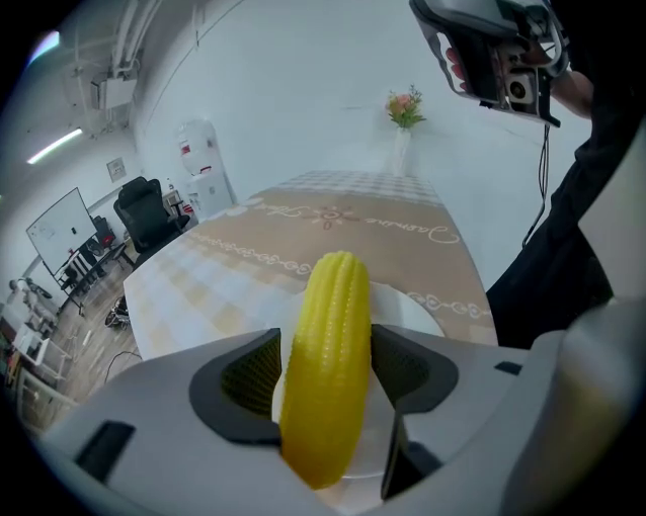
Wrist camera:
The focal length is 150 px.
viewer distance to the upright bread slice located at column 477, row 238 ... Not in the image.
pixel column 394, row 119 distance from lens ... 432 mm.
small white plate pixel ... column 415, row 315
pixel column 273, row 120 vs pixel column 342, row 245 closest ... Pixel column 342, row 245.
